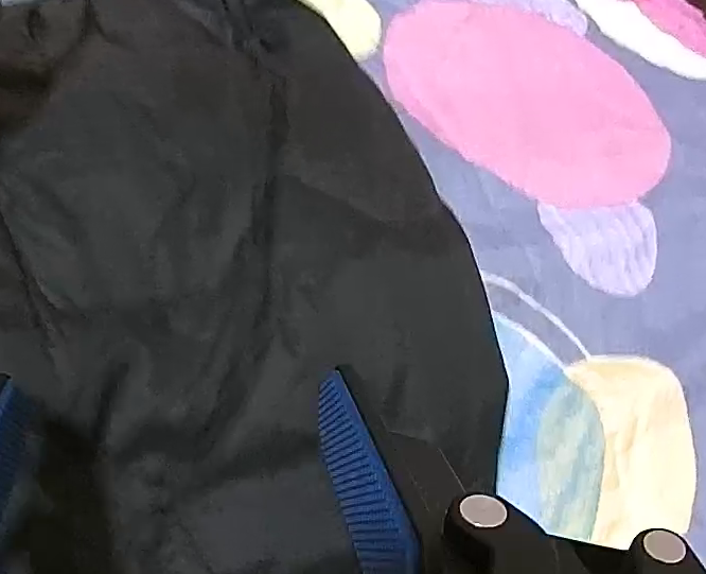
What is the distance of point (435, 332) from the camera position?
15.0cm

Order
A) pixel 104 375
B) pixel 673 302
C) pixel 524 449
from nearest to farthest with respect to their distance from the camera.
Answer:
pixel 104 375, pixel 524 449, pixel 673 302

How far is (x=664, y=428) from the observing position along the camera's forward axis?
229 millimetres

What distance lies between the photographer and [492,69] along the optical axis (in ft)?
1.13

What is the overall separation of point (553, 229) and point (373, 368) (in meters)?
0.16

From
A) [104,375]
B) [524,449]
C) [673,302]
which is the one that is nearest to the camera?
[104,375]

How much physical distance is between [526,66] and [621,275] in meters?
0.15

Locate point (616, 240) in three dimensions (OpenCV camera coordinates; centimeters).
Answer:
(12.3, -1.8, 28.2)

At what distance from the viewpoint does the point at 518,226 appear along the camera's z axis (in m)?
0.27

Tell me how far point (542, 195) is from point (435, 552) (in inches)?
9.27

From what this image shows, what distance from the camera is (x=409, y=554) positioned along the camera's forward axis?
0.08 metres

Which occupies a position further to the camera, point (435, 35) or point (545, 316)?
point (435, 35)

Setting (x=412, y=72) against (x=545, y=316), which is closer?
(x=545, y=316)

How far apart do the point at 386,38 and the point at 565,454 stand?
241 millimetres

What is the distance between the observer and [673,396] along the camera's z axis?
0.779ft

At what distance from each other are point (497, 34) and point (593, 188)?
13.0 cm

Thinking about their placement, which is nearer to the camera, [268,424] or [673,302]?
[268,424]

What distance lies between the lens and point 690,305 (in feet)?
0.88

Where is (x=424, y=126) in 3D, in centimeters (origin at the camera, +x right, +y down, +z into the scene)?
(3.6, -7.4, 30.1)

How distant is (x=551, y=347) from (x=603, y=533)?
2.88 inches

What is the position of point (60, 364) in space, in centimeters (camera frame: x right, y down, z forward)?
(-6.1, 1.7, 12.7)

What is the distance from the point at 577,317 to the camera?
252mm

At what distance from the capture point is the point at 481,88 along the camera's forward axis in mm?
330
